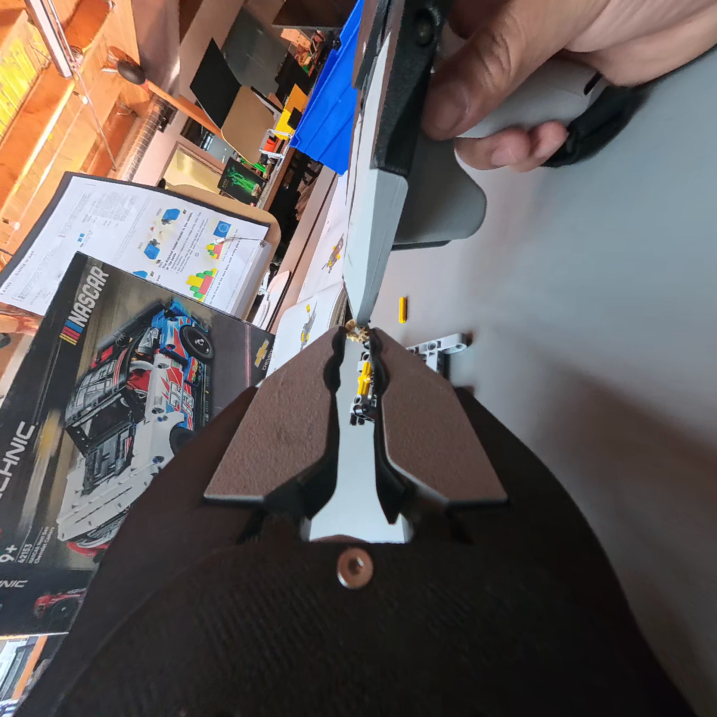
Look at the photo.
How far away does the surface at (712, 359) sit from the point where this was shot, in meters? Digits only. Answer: 0.092
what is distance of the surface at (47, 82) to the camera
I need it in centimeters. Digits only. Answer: 391.6
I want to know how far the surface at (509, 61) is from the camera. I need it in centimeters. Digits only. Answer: 10.4
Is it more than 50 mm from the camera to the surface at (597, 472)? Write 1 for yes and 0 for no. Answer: 1
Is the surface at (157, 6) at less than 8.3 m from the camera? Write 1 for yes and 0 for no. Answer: 1
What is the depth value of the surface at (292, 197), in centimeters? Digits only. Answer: 200.4
